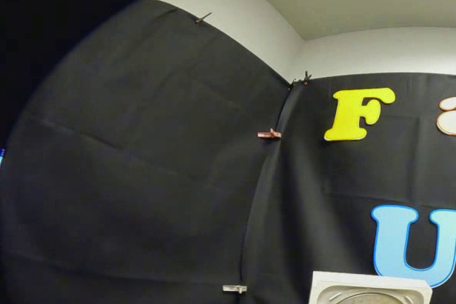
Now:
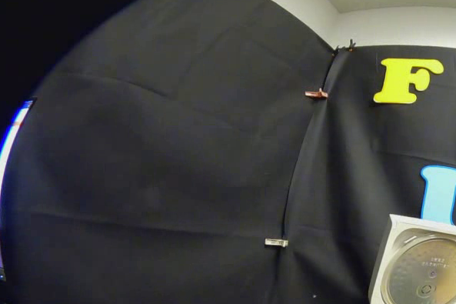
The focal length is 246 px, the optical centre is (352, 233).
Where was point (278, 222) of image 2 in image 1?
[236, 267]
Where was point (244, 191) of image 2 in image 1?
[198, 238]
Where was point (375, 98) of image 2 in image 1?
[326, 136]
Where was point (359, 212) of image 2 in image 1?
[312, 257]
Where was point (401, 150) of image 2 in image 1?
[351, 191]
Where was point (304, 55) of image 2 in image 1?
[257, 93]
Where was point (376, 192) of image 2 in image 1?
[328, 235]
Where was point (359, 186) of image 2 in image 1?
[310, 229]
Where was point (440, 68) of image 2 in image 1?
[391, 97]
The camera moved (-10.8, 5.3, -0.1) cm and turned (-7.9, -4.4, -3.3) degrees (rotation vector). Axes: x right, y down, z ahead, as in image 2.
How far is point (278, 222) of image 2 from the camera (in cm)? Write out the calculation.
In image 1: (236, 267)
Lens distortion: too large to triangulate
Estimated depth ≈ 96.3 cm
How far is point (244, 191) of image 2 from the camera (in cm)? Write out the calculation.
In image 1: (198, 238)
Lens distortion: too large to triangulate
Estimated depth ≈ 78.8 cm
